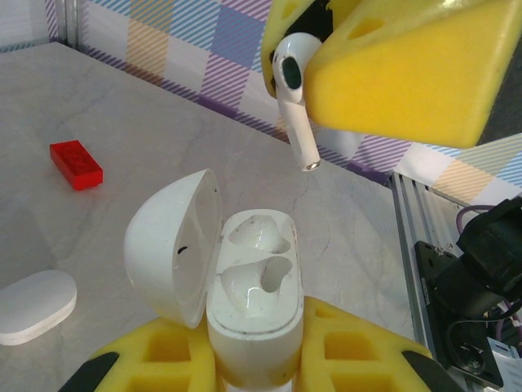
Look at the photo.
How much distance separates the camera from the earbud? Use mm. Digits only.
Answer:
69
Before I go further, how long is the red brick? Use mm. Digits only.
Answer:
67
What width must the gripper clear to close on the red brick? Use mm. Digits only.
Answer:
37
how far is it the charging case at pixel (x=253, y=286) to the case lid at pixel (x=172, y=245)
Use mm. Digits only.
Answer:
20
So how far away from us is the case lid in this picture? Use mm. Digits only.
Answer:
58
